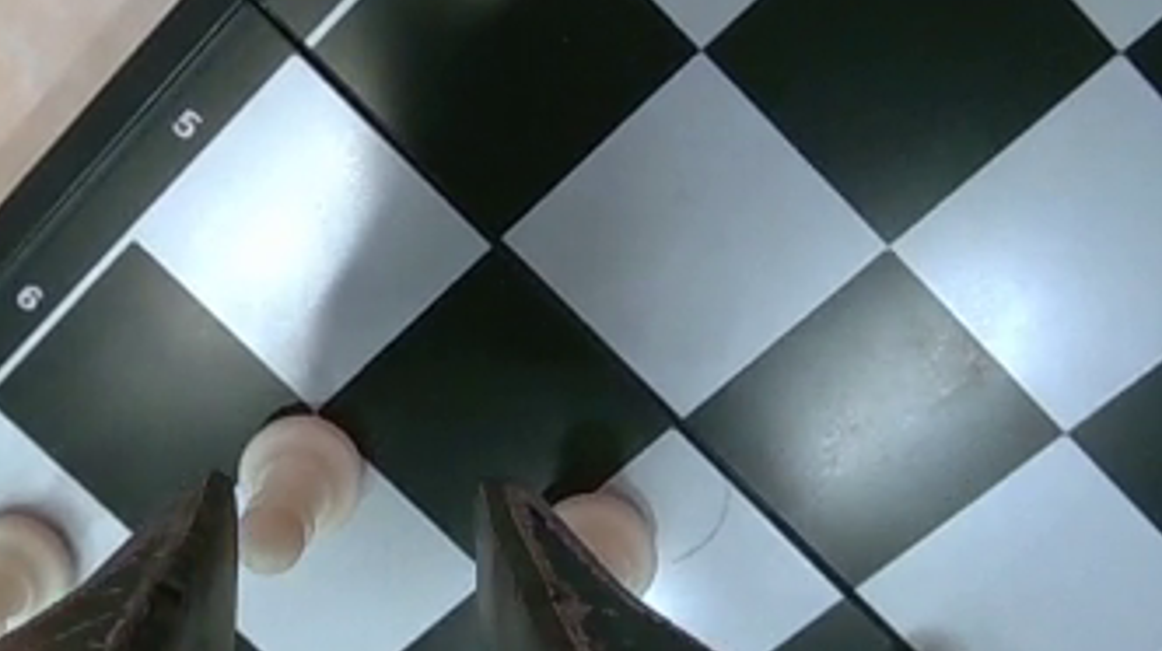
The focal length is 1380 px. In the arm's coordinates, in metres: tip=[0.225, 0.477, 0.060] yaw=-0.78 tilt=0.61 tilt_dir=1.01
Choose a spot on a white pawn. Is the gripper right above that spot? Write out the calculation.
White pawn: at (302, 463)
Going straight down, the gripper lands at: (390, 423)
Error right in the picture ≈ -0.010 m
Error up in the picture ≈ -0.004 m
Picture right, in the arm's axes = (cos(yaw), sin(yaw)) = (cos(-0.78), sin(-0.78)) = (0.711, -0.703)
Picture up, in the arm's axes = (-sin(yaw), cos(yaw)) = (0.703, 0.711)
Move = error right × picture right + error up × picture up = -0.010 × (0.711, -0.703) + (-0.004) × (0.703, 0.711) = (-0.010, 0.004) m
Goal = tip + move = (0.225, 0.477) + (-0.010, 0.004) = (0.215, 0.481) m
Length of the move = √((-0.010)² + 0.004²) = 0.011 m
Lined up (within 0.02 m)? 0.011 < 0.02, so yes
